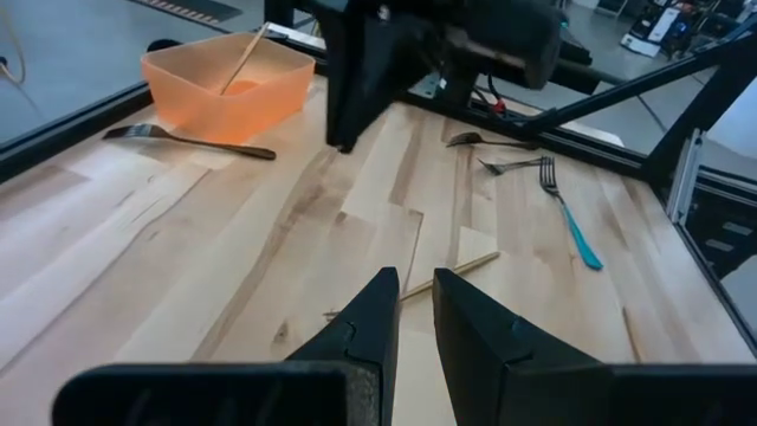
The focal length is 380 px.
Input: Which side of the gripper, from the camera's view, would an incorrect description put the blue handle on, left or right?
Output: left
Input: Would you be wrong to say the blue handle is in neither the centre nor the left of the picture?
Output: no
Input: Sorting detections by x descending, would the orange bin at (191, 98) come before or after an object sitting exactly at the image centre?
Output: after
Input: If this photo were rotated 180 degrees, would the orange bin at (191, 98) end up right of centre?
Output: yes
